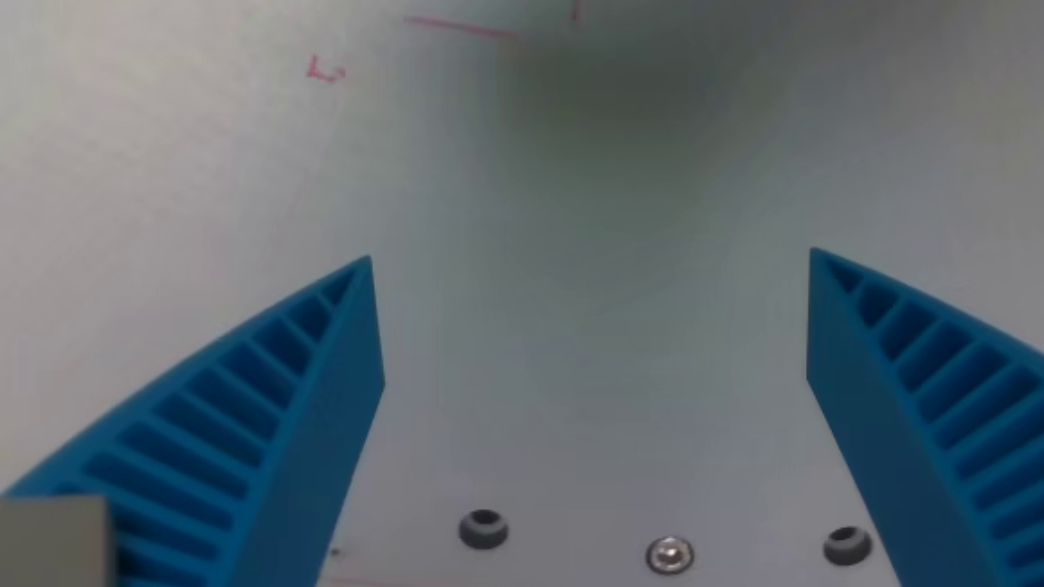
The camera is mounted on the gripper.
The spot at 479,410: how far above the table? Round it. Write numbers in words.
Zero centimetres.

